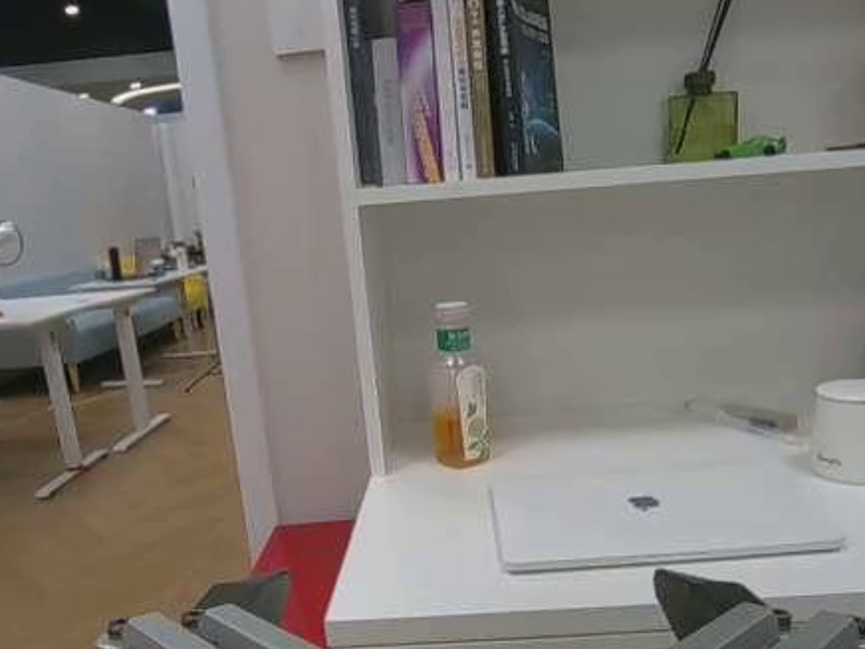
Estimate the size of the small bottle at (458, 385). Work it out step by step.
True span ≈ 20.1 cm
Edges: (453, 301), (463, 468)
Span in pixels = √((463 - 453)² + (468 - 301)²) = 167 px
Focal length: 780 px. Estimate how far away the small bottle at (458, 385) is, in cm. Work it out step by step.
Distance = focal length × true span / span in pixels = 780 × 20.1 / 167 = 93.9 cm
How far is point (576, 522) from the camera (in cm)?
74.9
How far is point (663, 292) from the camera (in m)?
1.104
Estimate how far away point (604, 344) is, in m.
1.127
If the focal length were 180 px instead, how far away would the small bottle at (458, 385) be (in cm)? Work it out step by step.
Distance = focal length × true span / span in pixels = 180 × 20.1 / 167 = 21.7 cm
